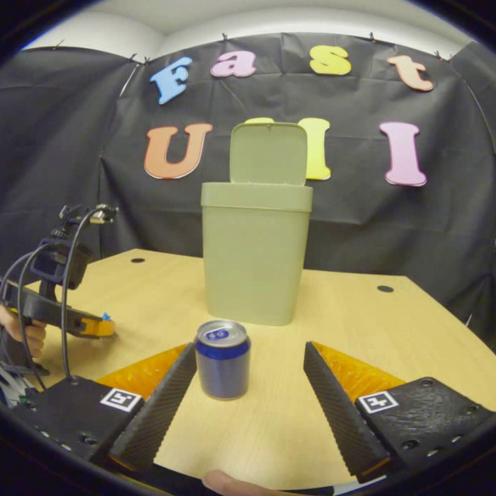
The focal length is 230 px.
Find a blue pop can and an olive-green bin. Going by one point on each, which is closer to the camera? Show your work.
Blue pop can: at (222, 359), depth ≈ 20.4 cm
Olive-green bin: at (255, 262), depth ≈ 39.2 cm
Comparison: 20.4 < 39.2
Closer to the camera: blue pop can
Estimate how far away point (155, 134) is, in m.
0.845
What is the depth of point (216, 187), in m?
0.367
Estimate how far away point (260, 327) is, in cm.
41.9
